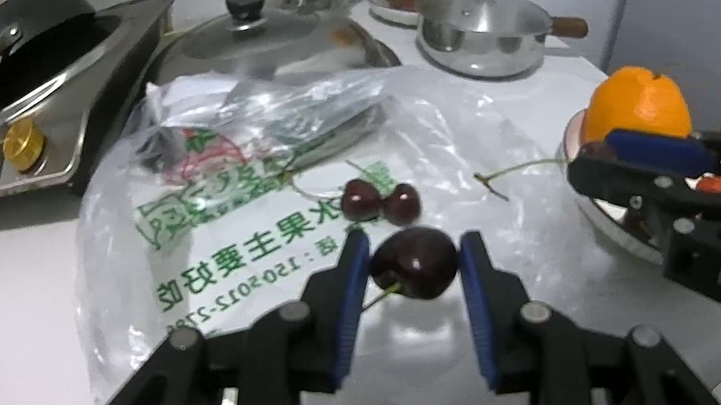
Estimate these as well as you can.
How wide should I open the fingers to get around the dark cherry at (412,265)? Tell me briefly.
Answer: Best guess: 27 mm.
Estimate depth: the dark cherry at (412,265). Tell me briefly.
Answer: Approximately 112 mm.
